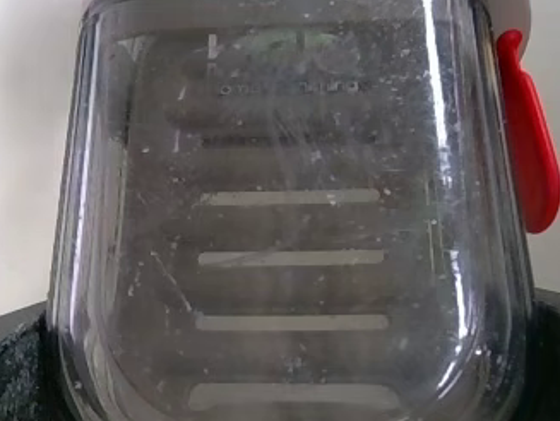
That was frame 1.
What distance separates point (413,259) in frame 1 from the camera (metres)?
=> 0.083 meters
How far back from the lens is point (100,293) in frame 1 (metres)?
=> 0.084 meters
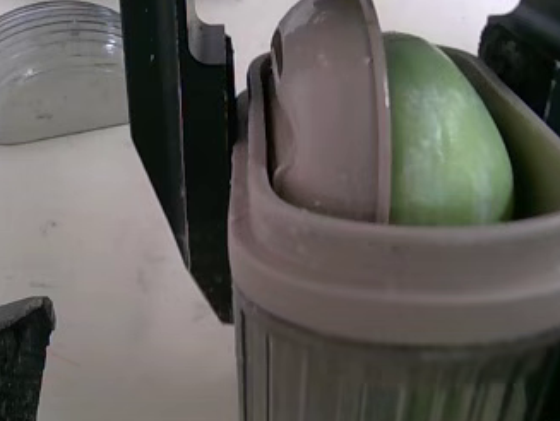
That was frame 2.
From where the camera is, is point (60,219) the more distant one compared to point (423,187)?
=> yep
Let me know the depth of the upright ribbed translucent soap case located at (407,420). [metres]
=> 0.073 meters
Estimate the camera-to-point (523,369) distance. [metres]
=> 0.074 meters
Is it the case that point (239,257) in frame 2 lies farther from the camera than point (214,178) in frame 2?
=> nope
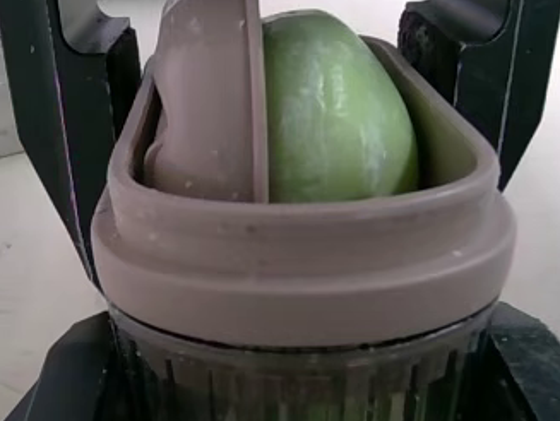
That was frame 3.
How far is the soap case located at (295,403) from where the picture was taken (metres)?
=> 0.061 meters
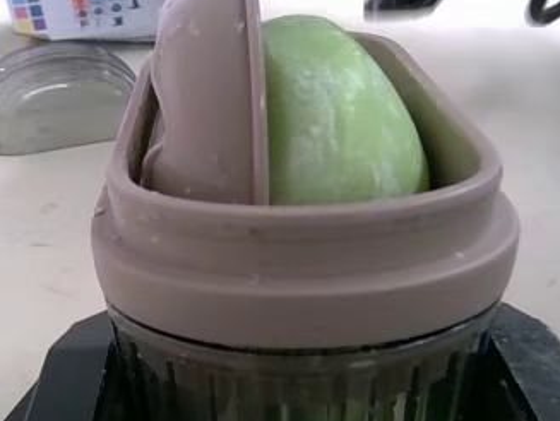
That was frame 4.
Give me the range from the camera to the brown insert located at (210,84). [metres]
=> 0.065 meters
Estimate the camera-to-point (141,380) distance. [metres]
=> 0.069 meters
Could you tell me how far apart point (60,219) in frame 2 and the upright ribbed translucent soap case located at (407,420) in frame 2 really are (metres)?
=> 0.146 meters
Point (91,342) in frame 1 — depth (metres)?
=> 0.082 meters
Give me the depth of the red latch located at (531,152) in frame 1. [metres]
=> 0.101 meters
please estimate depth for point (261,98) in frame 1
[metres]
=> 0.092 meters
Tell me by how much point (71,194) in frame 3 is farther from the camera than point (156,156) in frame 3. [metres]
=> 0.023 meters
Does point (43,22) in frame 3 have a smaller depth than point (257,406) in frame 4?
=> nope
